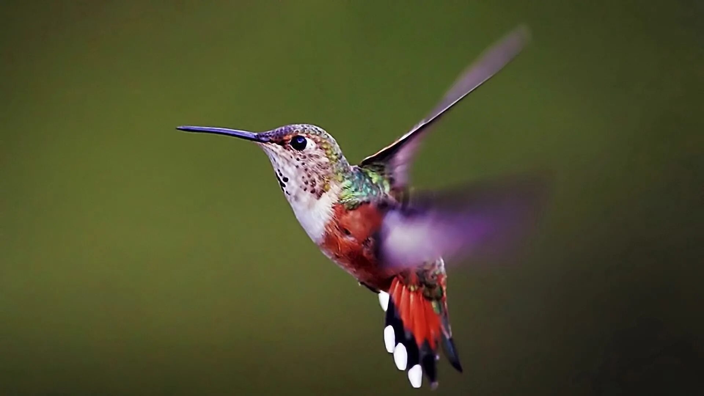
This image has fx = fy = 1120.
camera range to the hovering hummingbird at 396,219	208 millimetres
